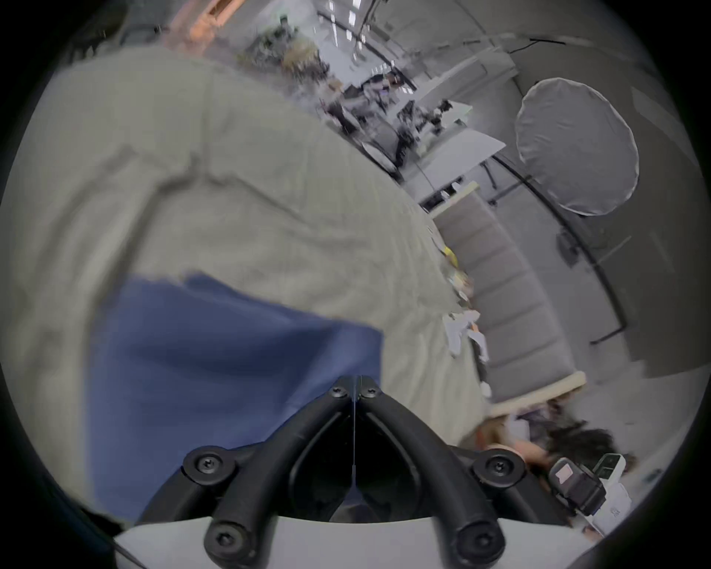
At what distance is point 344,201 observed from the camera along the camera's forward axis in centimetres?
44.7

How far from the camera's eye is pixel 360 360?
0.790ft

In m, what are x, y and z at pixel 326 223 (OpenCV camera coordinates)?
(-0.050, -0.106, 0.349)

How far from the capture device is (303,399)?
166 millimetres

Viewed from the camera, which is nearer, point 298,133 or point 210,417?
point 210,417

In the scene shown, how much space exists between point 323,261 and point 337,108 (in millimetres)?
3975

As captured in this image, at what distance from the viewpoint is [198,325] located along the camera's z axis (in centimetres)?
13.3

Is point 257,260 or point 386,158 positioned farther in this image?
point 386,158

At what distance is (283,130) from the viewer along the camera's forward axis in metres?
0.42

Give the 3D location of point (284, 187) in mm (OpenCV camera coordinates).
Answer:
(-118, -161, 310)

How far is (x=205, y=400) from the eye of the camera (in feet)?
0.37

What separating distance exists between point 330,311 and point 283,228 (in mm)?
126

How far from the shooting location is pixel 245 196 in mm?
238

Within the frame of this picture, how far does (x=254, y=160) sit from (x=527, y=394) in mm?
1083

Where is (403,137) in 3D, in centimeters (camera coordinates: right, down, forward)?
(60.6, -188.9, 221.6)

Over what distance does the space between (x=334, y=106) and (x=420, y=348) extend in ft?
13.47

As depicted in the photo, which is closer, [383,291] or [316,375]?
[316,375]

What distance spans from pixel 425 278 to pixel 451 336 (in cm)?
18.0

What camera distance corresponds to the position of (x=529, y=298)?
0.68 m

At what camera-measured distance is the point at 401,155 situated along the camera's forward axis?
2.46m

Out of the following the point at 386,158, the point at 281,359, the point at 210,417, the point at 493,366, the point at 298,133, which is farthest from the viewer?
the point at 386,158

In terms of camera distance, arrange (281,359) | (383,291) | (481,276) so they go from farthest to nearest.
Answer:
(481,276) → (383,291) → (281,359)

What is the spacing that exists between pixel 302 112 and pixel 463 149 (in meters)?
2.99
